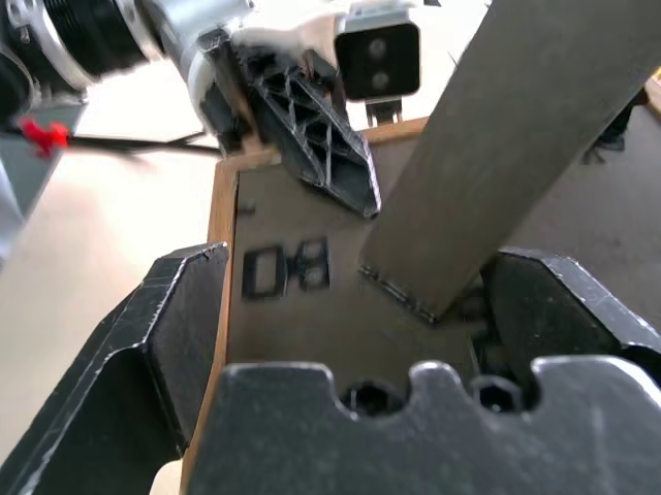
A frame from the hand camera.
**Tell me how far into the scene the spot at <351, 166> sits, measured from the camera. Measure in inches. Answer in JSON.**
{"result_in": 5.6}

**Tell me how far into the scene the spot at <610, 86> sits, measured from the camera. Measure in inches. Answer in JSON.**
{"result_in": 2.7}

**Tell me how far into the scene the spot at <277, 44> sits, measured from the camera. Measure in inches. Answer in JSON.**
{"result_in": 6.8}

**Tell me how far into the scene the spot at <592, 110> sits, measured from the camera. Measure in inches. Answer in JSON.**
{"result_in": 2.9}

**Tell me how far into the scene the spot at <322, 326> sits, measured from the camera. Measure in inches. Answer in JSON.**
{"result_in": 4.6}

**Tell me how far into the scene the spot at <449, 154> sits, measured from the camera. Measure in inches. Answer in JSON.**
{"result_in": 3.6}

